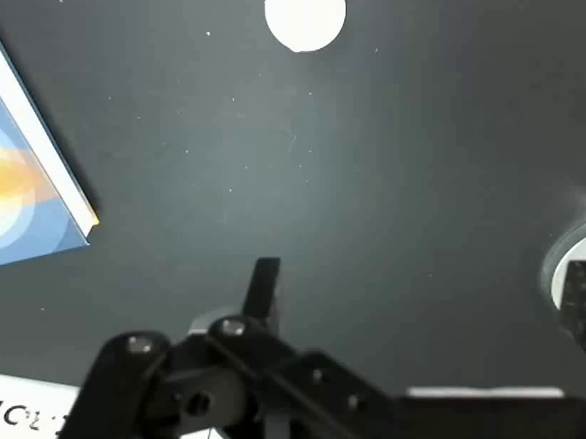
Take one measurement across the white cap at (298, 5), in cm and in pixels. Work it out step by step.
True size ~ 5.5 cm
Edge pixels: (265, 5), (345, 5)
Size in the image = 345 - 265 = 80 px
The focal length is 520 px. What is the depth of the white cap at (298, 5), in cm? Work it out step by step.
Depth = focal length * true size / size in the image = 520 * 5.5 / 80 = 35.8 cm
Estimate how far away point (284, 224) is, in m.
0.548
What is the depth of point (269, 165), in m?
0.511
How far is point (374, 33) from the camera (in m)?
0.445
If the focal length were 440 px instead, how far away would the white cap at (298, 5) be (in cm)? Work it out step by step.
Depth = focal length * true size / size in the image = 440 * 5.5 / 80 = 30.2 cm
